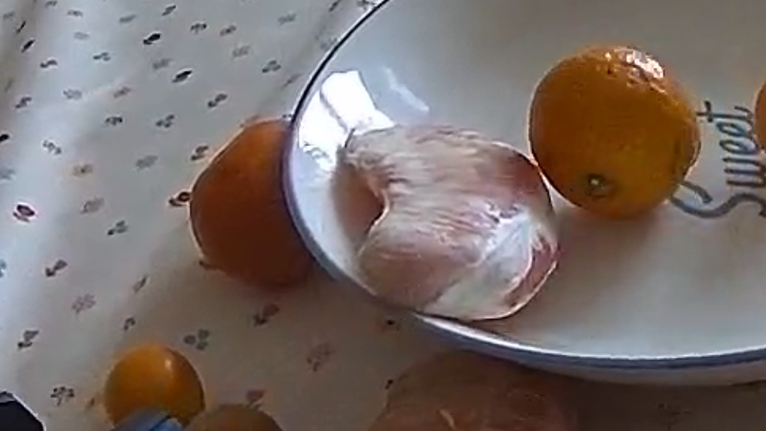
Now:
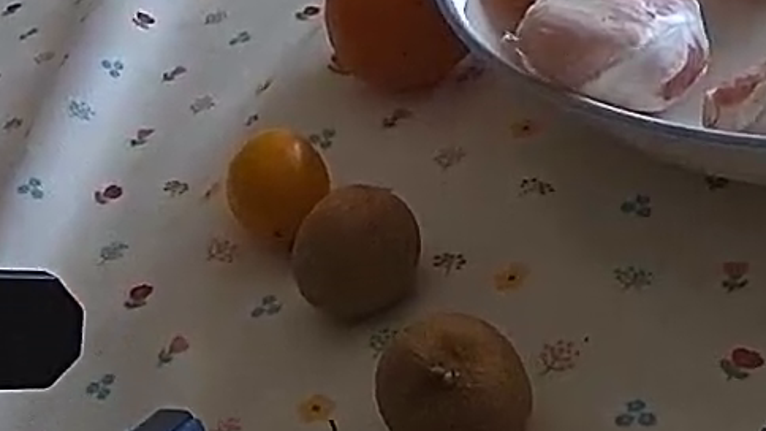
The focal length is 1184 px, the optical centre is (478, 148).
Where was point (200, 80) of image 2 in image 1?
[80, 275]
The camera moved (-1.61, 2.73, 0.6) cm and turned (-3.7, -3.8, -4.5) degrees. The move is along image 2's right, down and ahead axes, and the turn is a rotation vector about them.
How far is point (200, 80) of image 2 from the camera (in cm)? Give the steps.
Match in image 1: (80, 275)
Lens distortion: too large to triangulate
Estimated depth ≈ 33.8 cm
